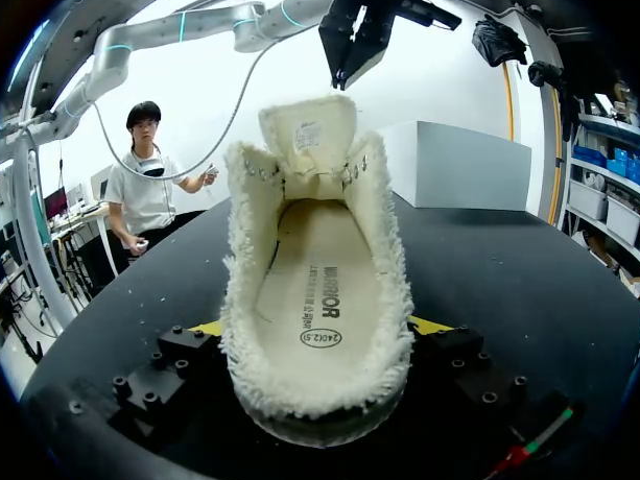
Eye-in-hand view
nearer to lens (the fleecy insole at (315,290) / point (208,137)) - The fleecy insole at (315,290)
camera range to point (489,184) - 12 in
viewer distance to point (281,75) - 49 in
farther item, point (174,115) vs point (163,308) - Point (174,115)
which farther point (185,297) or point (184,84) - Point (184,84)
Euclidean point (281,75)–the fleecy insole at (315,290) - 67 in
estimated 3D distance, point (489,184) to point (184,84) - 79 in
